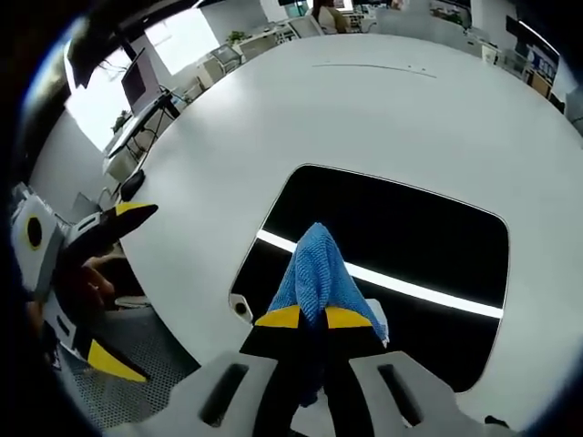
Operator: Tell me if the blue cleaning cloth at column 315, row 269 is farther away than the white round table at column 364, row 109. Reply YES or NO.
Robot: NO
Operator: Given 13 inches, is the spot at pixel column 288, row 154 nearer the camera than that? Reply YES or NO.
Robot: YES
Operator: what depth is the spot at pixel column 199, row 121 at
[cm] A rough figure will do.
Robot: Approx. 38 centimeters
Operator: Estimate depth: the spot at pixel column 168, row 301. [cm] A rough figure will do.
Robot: Approx. 17 centimeters
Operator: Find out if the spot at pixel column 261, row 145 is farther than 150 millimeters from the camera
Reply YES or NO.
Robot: YES
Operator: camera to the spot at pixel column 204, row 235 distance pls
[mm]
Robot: Approx. 195 millimeters
